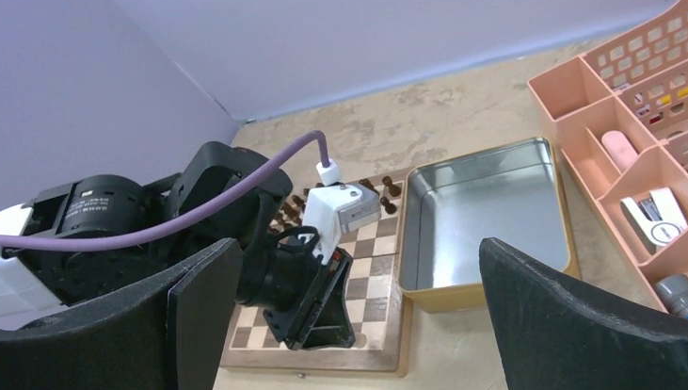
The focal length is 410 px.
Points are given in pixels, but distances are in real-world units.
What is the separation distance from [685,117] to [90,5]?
1.00 m

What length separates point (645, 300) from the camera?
0.36 meters

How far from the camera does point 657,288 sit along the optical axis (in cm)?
33.2

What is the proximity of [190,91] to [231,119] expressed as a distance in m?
0.12

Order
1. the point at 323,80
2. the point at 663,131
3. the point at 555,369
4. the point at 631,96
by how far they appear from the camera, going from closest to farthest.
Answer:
the point at 555,369, the point at 631,96, the point at 663,131, the point at 323,80

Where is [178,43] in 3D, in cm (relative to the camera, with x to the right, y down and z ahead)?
(-36.5, -33.3, 92.2)

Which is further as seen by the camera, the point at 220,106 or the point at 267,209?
the point at 220,106

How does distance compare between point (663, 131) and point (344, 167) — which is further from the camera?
point (344, 167)

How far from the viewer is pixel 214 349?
12.4cm

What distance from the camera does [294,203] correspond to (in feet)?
2.23

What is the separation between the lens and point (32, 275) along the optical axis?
10.17 inches

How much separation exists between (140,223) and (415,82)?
59.5 centimetres

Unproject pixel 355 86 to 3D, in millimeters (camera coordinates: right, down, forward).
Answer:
(24, -226, 857)

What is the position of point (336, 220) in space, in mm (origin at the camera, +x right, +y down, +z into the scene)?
(-6, 22, 343)

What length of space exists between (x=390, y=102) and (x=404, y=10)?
15.7 centimetres

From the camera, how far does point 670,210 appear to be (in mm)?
345

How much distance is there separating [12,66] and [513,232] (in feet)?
2.77

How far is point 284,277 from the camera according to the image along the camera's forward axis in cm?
34.6

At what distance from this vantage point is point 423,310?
0.47 meters

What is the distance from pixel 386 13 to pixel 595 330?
0.71 meters

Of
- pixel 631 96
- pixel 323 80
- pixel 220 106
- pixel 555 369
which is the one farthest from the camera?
pixel 220 106

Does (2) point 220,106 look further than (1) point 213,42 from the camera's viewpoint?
Yes

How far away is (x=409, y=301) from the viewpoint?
0.48m
